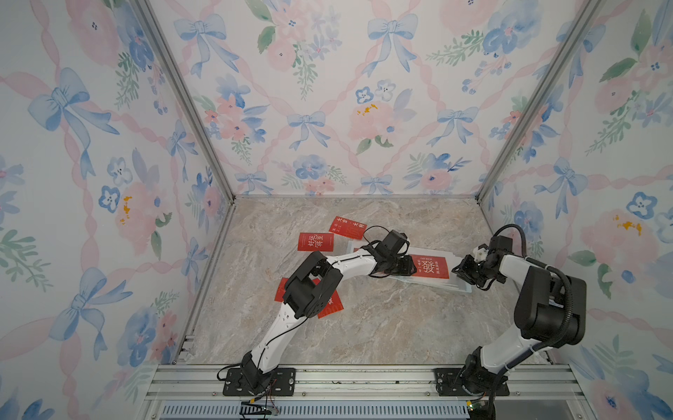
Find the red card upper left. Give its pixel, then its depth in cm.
(306, 240), 106.5 cm
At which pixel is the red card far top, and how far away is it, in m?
(347, 227), 1.114 m
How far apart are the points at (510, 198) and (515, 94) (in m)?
0.382
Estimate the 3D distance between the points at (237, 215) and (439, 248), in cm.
88.0
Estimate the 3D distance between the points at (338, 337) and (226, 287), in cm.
43.8
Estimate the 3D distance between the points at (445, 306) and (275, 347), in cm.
58.9
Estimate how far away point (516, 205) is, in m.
1.027
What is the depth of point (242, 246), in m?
1.058
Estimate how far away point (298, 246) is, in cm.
105.6
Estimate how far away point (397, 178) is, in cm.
119.7
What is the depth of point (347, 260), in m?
0.652
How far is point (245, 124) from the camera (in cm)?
98.9
